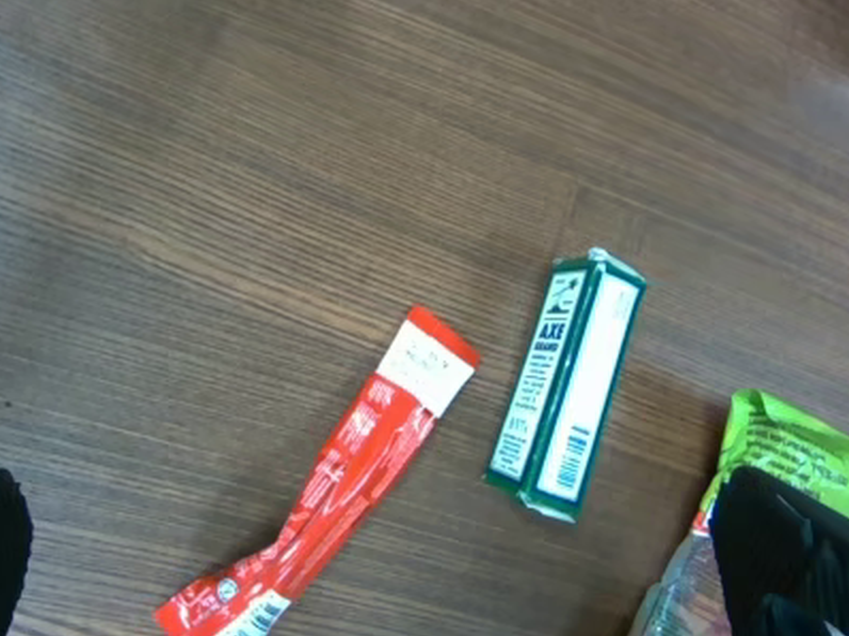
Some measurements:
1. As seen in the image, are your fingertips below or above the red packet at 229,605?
above
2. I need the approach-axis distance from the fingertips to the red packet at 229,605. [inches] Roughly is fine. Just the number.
4
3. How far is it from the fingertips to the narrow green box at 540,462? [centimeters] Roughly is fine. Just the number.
17
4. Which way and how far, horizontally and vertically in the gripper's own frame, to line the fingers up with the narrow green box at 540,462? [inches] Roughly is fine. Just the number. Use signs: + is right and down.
[2, 4]
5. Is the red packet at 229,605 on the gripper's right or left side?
left
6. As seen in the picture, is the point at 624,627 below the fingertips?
yes
